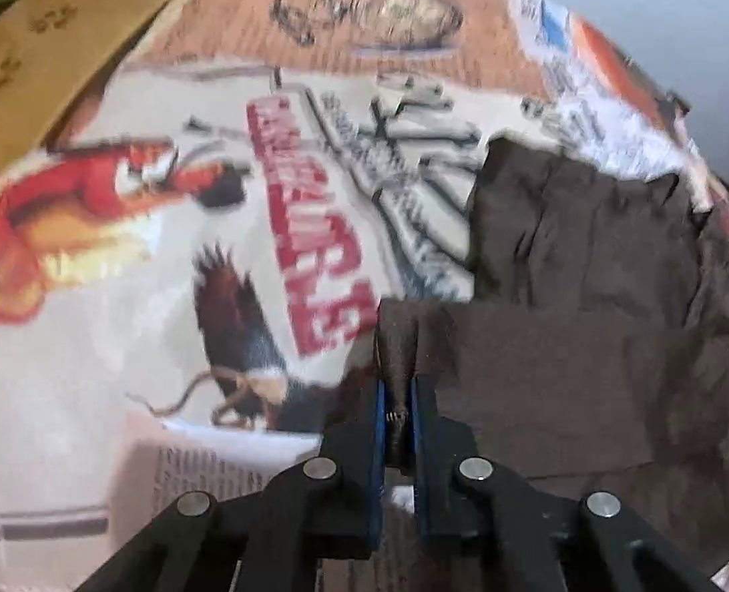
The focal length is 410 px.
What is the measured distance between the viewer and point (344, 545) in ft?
0.216

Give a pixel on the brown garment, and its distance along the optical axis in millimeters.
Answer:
[584, 383], 155 millimeters

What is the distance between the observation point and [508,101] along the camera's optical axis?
1.132ft

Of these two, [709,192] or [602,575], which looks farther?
[709,192]

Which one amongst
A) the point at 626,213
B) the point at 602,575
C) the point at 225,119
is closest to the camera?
the point at 602,575

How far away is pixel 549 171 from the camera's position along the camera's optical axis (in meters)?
0.209

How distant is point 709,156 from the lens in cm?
142.9

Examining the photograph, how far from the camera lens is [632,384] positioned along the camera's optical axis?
0.162m

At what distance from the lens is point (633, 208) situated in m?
0.215

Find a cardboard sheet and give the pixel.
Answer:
(3,102)

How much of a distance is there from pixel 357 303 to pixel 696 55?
1815 mm

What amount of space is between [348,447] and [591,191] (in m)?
0.207

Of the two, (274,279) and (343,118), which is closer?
(274,279)

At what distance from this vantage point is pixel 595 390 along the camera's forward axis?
154mm

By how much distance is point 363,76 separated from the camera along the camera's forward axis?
34.9 cm

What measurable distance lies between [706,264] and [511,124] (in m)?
0.193

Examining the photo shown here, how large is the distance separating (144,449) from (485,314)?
15.2 cm

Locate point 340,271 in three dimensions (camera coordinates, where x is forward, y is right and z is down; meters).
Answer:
(0.184, -0.011, -0.011)

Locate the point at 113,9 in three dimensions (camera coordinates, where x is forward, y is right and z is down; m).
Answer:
(0.379, -0.355, -0.384)
